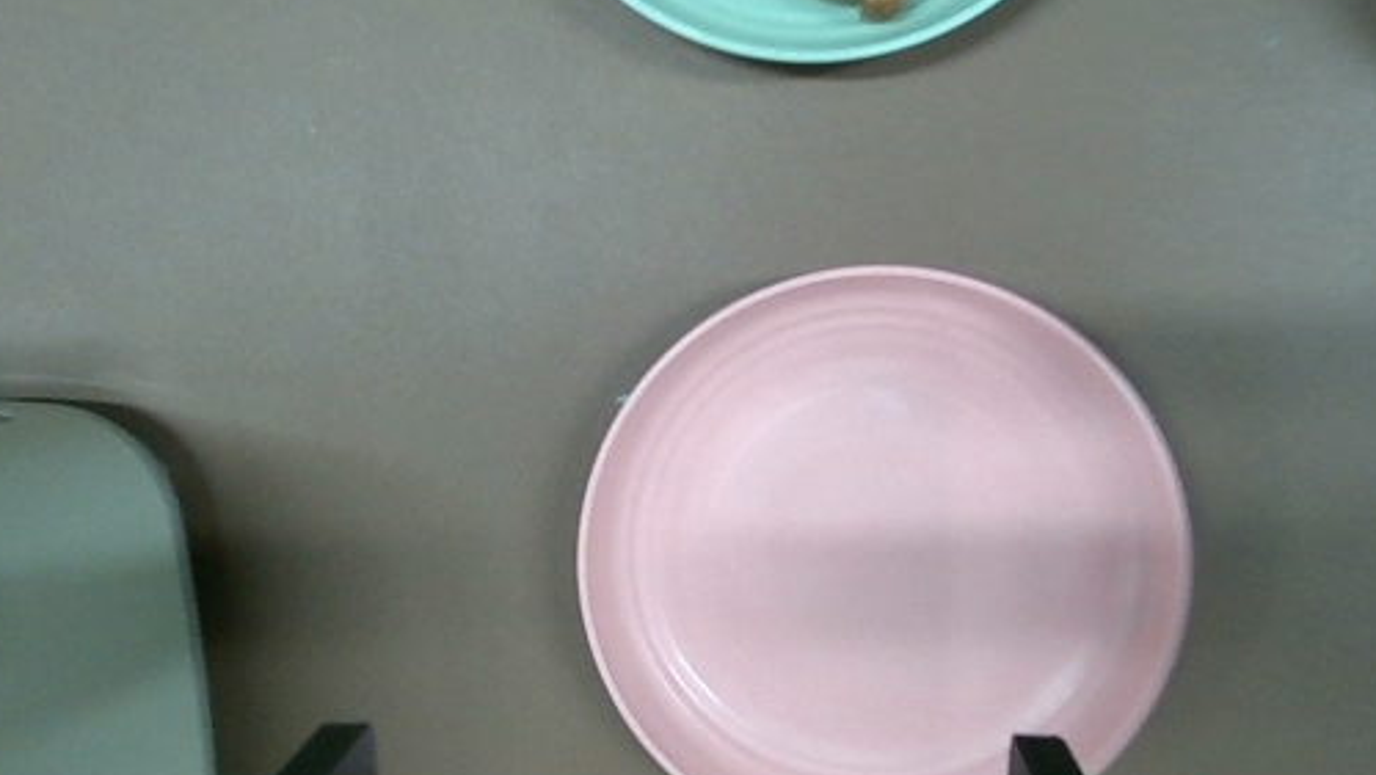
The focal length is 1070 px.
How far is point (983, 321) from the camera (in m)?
0.351
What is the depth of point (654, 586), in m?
0.372
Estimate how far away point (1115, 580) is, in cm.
36.5
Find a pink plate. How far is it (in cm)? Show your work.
Pixel: (883, 514)
Edge pixels: (628, 722), (1134, 398)
Size in the image = sqrt((1134 - 628)^2 + (722 - 398)^2) = 601 px
Physical size: about 20.2 cm
Depth = focal length * physical size / size in the image = 1070 * 20.2 / 601 = 36.0 cm
